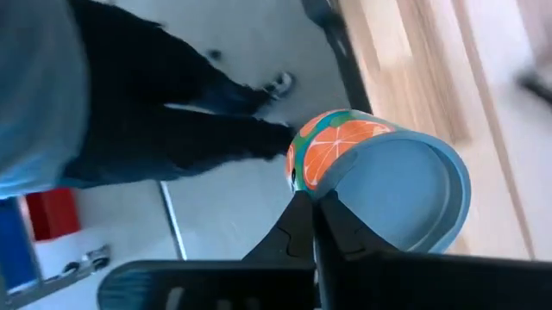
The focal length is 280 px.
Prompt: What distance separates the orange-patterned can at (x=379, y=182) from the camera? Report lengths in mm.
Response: ~121 millimetres

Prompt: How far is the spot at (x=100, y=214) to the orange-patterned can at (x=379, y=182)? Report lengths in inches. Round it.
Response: ~80 inches

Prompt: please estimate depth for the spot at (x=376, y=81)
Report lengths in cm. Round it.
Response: ~30 centimetres

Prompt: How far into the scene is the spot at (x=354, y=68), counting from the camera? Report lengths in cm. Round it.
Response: ~31 centimetres

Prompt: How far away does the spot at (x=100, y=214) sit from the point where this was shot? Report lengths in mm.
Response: ~1754 millimetres

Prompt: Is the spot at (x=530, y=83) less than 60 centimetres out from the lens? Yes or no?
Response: yes

